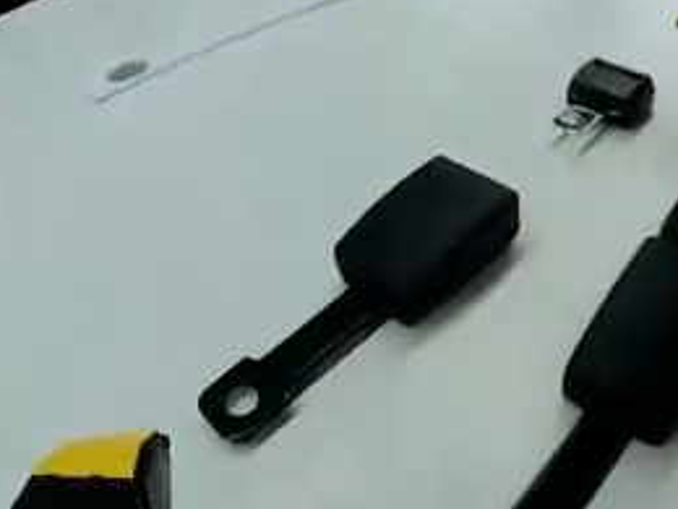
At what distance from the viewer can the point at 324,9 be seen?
1.684 ft

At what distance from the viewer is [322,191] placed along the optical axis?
299mm

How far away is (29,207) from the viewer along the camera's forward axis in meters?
0.330

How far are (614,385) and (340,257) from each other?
119 mm

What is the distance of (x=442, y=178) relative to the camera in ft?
0.794

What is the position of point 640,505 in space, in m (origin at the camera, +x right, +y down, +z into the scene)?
(0.096, 0.090, 0.155)

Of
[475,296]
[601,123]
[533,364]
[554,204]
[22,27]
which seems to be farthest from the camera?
[22,27]

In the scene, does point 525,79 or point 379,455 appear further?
point 525,79

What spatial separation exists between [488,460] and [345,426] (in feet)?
0.175

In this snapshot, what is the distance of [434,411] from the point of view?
199 mm

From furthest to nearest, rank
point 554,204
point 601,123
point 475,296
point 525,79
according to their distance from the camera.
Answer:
1. point 525,79
2. point 601,123
3. point 554,204
4. point 475,296

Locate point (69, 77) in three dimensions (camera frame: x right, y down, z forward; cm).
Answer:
(-27.7, -15.9, 48.3)

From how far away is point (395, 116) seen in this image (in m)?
0.346

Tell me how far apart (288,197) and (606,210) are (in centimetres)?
16.9

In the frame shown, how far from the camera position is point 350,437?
7.77 inches

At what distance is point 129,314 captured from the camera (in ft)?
0.835

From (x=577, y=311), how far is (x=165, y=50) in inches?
17.12

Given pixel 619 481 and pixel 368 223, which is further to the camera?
pixel 368 223

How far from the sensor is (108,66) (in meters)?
0.483

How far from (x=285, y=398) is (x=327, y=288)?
61 mm

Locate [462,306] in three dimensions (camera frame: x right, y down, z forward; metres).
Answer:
(0.052, 0.023, 0.231)

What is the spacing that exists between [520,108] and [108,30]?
48.6 centimetres

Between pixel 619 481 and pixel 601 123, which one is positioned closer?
pixel 619 481
